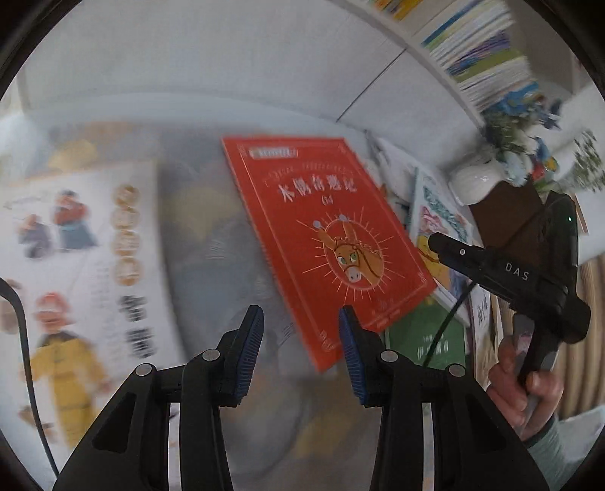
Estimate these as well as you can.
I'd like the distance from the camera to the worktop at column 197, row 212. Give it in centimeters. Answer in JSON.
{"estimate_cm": 16.1}
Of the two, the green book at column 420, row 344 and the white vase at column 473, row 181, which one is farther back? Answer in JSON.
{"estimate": "white vase"}
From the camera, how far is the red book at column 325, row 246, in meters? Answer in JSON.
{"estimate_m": 0.197}
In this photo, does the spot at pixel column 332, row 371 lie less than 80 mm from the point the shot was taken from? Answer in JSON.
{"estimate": false}
